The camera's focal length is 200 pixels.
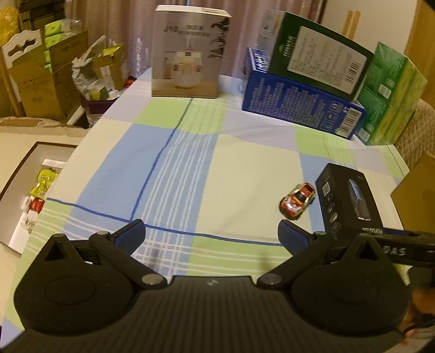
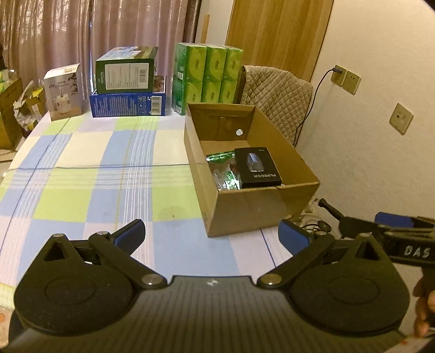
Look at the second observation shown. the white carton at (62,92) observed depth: 54 centimetres
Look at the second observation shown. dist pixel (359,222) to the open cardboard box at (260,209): 22 centimetres
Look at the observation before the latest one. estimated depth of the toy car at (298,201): 24 centimetres
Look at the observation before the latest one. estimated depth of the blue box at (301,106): 37 centimetres
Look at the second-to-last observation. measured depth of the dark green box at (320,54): 28 centimetres
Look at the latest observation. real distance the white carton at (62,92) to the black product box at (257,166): 70 centimetres
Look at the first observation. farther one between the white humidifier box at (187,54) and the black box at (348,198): The white humidifier box
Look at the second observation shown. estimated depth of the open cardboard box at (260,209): 36 centimetres
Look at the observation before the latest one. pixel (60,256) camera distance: 7 centimetres
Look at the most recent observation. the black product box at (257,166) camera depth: 41 centimetres
